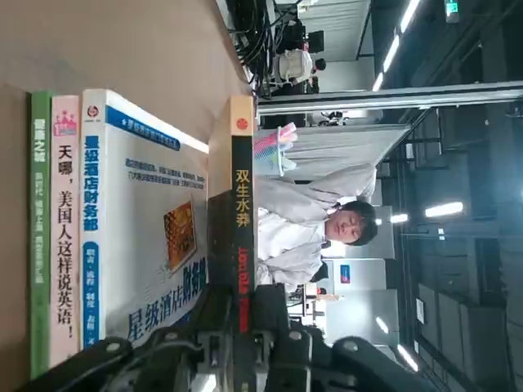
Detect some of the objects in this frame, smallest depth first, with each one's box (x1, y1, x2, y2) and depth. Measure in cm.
1. pink book: [50, 96, 80, 367]; 16.2 cm
2. green book: [29, 91, 51, 378]; 16.6 cm
3. white blue book: [80, 90, 208, 347]; 19.6 cm
4. plastic pen basket: [253, 127, 284, 176]; 54.5 cm
5. white office chair: [270, 51, 305, 87]; 459.8 cm

